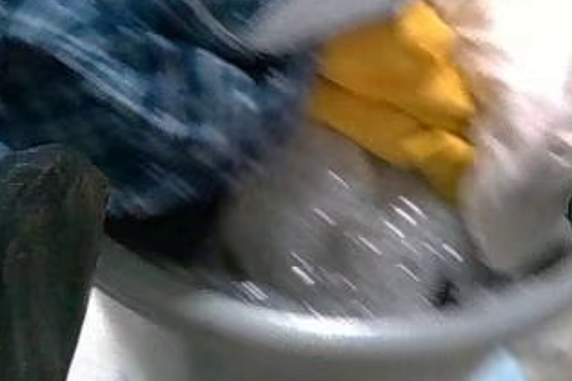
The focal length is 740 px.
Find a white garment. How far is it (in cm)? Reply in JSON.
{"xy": [560, 48], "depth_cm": 35.7}
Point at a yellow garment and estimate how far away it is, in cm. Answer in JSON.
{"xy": [391, 89], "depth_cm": 30.9}
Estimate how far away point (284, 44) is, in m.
0.253
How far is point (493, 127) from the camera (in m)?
0.341
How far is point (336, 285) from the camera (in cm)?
28.6
